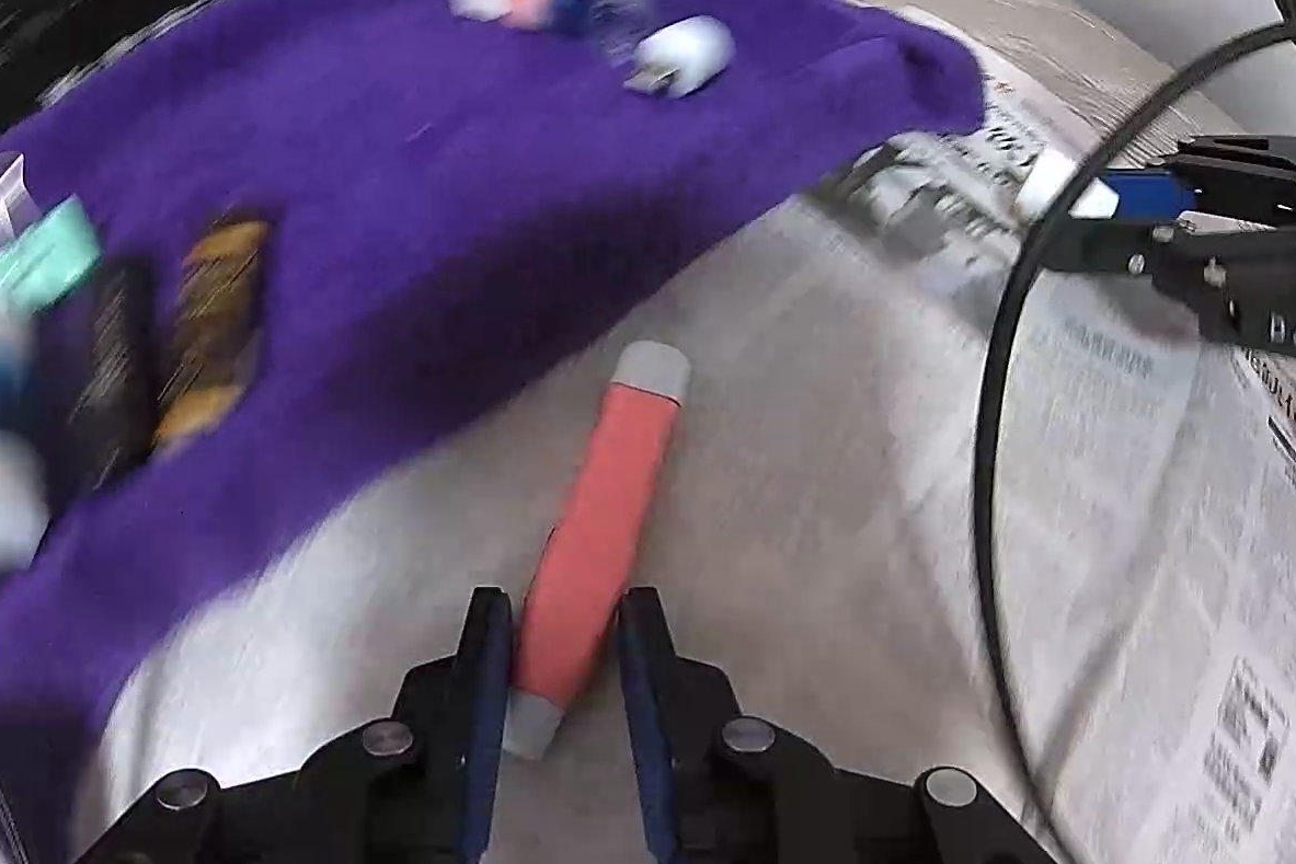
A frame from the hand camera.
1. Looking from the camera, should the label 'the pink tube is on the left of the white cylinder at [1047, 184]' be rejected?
No.
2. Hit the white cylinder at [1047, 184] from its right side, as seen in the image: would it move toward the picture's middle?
Yes.
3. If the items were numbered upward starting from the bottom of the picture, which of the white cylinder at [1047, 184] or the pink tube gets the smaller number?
The pink tube.
